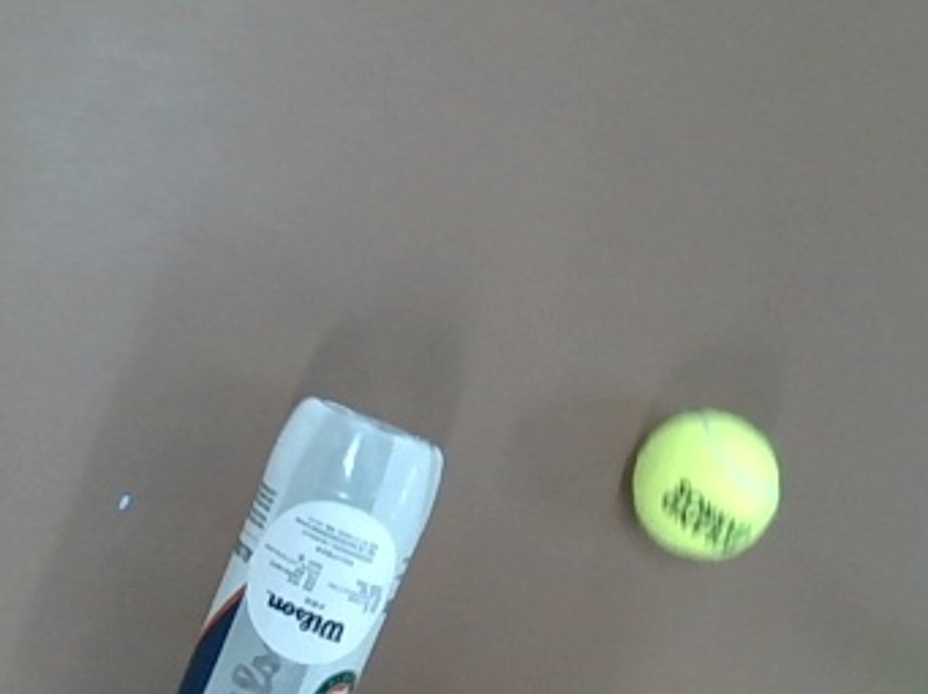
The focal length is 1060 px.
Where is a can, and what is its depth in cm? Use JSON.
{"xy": [336, 521], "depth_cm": 43.8}
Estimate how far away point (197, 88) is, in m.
0.459
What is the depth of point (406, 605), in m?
0.527
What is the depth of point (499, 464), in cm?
52.2
